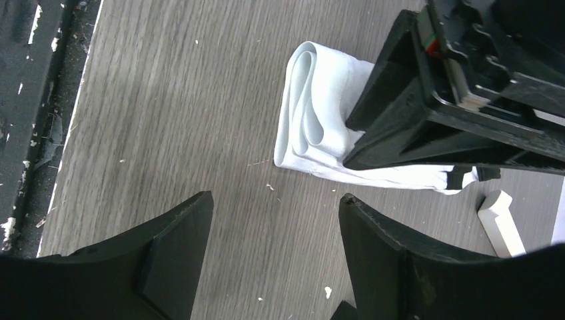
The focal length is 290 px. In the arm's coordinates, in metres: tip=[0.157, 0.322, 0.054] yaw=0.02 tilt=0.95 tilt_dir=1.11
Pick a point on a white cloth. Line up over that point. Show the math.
White cloth: pixel (326, 73)
Where the gripper would land: (239, 188)
Offset right in the image ≈ 0.044 m
Offset up in the image ≈ 0.071 m
Image right, in the arm's axes = (cos(yaw), sin(yaw)) = (cos(0.02), sin(0.02)) = (1.000, 0.020)
Image up, in the arm's axes = (-sin(yaw), cos(yaw)) = (-0.020, 1.000)
Move = offset right × image right + offset up × image up = 0.044 × (1.000, 0.020) + 0.071 × (-0.020, 1.000) = (0.043, 0.072) m
New position = tip + move = (0.157, 0.322) + (0.043, 0.072) = (0.200, 0.394) m
Distance to move = √(0.043² + 0.072²) = 0.084 m
Lined up already (within 0.02 m)? 0.084 ≥ 0.02, so no
